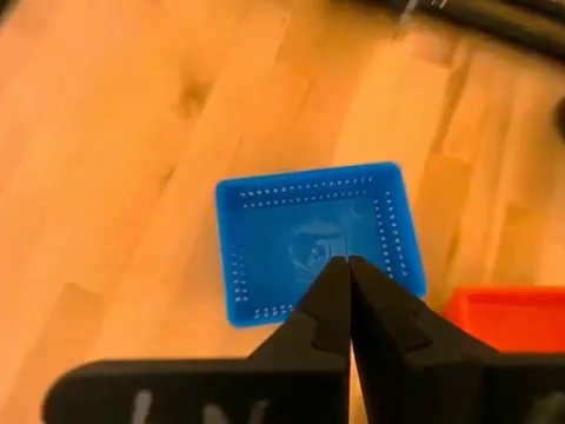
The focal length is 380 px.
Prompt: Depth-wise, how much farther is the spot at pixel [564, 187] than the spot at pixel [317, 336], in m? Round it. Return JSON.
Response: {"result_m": 0.32}

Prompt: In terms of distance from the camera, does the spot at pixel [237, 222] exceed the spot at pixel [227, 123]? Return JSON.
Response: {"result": false}

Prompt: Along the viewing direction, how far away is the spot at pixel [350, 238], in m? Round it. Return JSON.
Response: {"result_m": 0.35}

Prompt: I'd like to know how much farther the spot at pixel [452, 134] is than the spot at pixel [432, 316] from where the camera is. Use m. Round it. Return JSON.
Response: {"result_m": 0.32}

